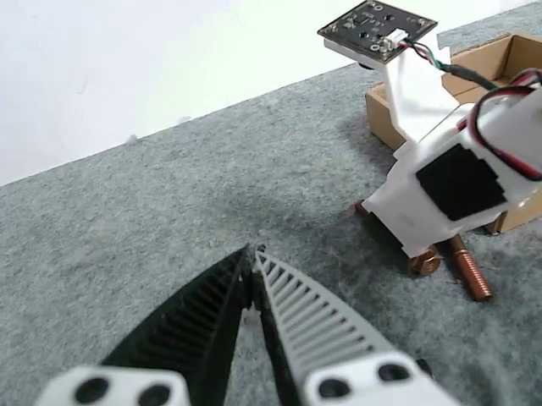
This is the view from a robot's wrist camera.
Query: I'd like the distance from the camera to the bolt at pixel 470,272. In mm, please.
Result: The camera sees the bolt at pixel 470,272 at a depth of 217 mm.
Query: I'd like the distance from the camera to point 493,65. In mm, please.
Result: The camera sees point 493,65 at a depth of 353 mm.
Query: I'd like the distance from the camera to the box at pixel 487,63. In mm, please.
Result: The camera sees the box at pixel 487,63 at a depth of 350 mm.
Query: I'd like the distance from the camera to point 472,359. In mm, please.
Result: The camera sees point 472,359 at a depth of 189 mm.
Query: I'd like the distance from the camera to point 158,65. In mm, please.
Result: The camera sees point 158,65 at a depth of 402 mm.
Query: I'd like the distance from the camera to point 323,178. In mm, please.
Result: The camera sees point 323,178 at a depth of 317 mm.
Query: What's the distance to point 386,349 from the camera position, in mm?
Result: Point 386,349 appears at a camera distance of 81 mm.
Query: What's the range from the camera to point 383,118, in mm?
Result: From where the picture was taken, point 383,118 is about 316 mm away.
